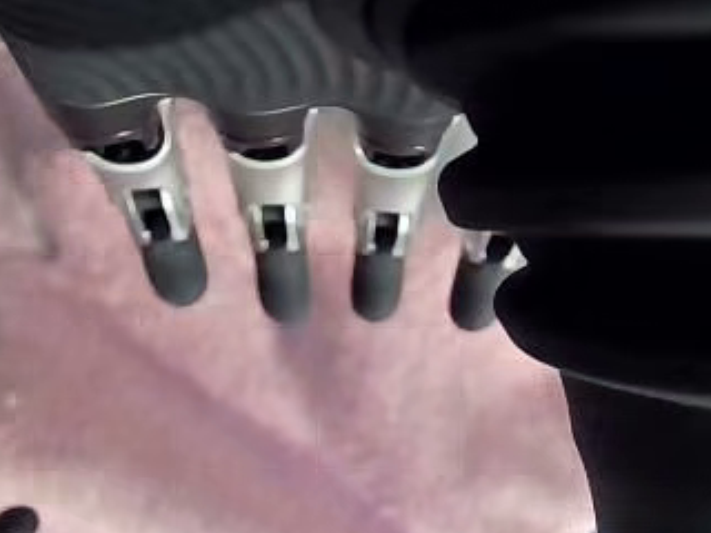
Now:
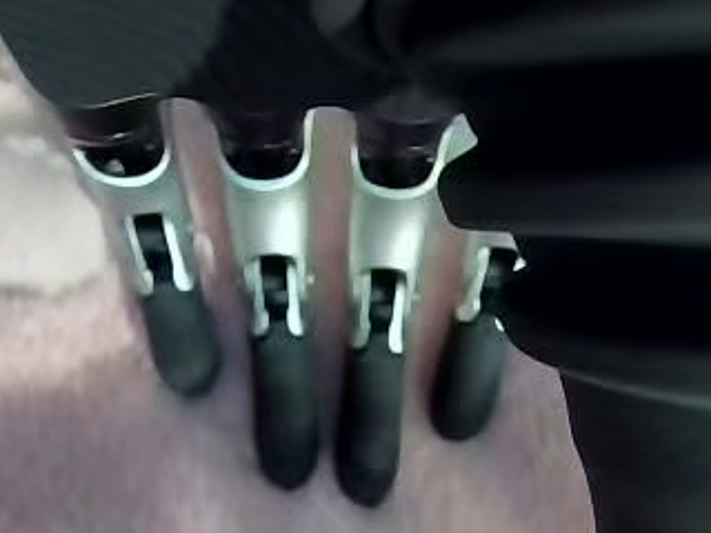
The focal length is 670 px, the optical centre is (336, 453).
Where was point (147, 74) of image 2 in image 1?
on the gripper
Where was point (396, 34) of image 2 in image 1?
on the gripper
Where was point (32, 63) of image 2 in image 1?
on the gripper
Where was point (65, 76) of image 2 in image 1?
on the gripper
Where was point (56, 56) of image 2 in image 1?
on the gripper
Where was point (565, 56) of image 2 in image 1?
on the gripper
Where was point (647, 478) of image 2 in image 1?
on the gripper
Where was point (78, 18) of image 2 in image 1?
on the gripper
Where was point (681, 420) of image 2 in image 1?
on the gripper
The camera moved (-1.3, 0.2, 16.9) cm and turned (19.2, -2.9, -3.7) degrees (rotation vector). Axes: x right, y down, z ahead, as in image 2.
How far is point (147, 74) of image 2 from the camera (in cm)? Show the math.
Same point in image 1: it moves with the camera, so can't triangulate
Depth: about 9.7 cm
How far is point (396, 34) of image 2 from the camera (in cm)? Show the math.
Same point in image 1: it moves with the camera, so can't triangulate
Depth: about 7.2 cm
